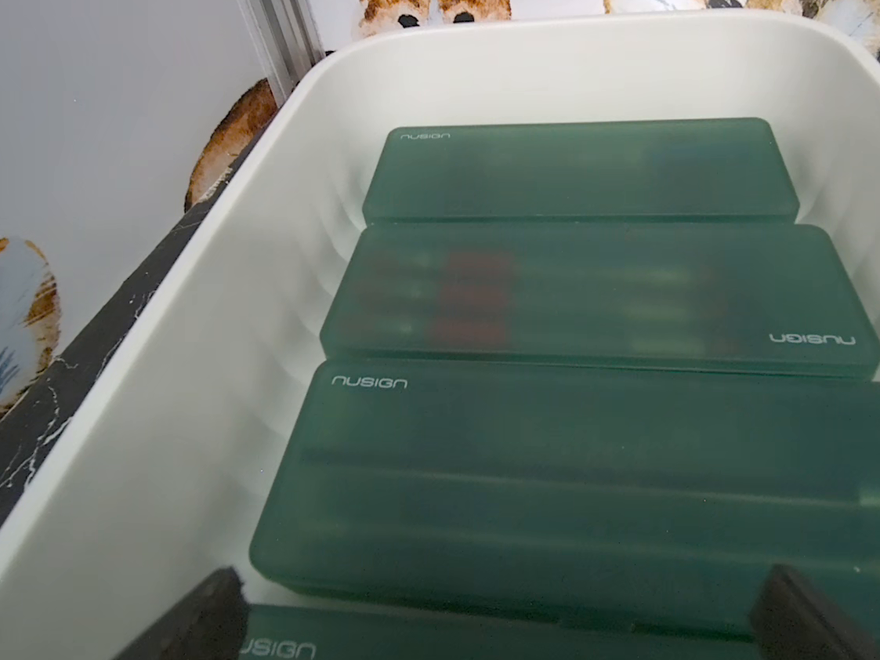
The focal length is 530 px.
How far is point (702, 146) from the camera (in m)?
0.251
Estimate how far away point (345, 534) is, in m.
0.151
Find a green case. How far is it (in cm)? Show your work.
Pixel: (657, 295)
Edges: (341, 282), (860, 302)
Size in pixels = sqrt((860 - 341)**2 + (302 - 282)**2) = 519 px
Actual size ~ 19.3 cm
Distance = focal length * actual size / size in pixels = 530 * 19.3 / 519 = 19.7 cm
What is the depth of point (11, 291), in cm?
27.0
